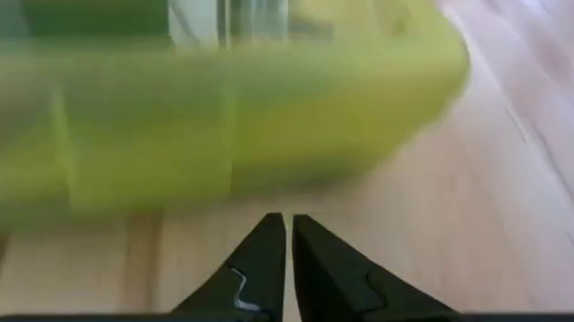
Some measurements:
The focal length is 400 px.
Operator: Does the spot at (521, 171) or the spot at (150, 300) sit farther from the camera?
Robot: The spot at (521, 171)
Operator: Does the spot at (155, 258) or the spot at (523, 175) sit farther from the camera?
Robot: The spot at (523, 175)
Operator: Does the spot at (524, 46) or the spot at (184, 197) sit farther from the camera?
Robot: The spot at (524, 46)
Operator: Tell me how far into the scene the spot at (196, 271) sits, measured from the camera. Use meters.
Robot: 0.127 m
